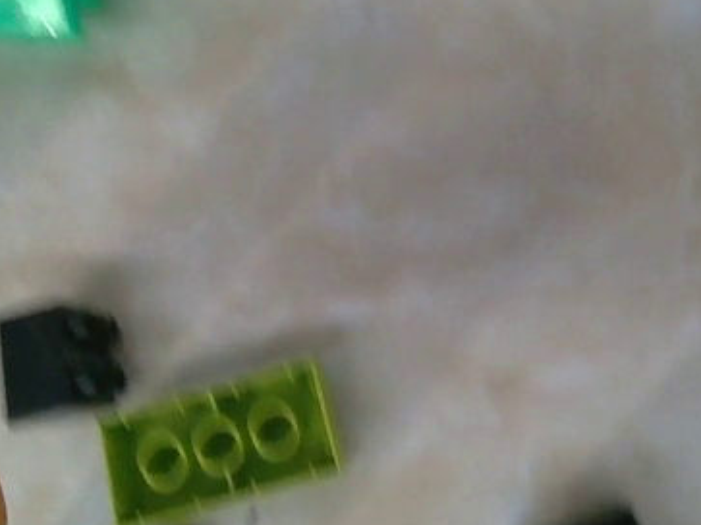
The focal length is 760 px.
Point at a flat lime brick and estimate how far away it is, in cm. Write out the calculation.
Pixel: (221, 442)
Endpoints: (109, 480), (333, 412)
Apparent size = √((333 - 109)² + (480 - 412)²) = 234 px
True size ≈ 6.5 cm
Distance from the camera = focal length × true size / apparent size = 760 × 6.5 / 234 = 21.1 cm
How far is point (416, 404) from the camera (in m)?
0.227
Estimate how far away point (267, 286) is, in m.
0.241
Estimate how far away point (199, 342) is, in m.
0.238
